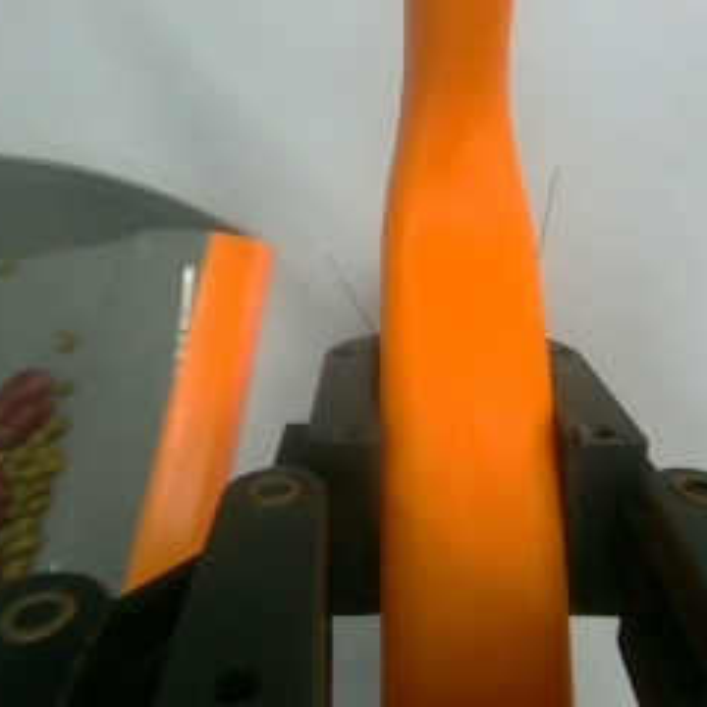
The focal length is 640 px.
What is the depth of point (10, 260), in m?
0.18
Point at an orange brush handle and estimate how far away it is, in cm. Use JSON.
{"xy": [475, 605], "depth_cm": 7.3}
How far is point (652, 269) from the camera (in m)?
0.18
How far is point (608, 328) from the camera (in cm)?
17.3
